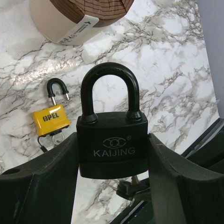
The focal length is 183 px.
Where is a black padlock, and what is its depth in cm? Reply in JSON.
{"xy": [111, 140], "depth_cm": 13.0}
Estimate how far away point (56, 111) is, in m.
0.268
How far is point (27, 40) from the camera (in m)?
0.266
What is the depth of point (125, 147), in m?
0.133
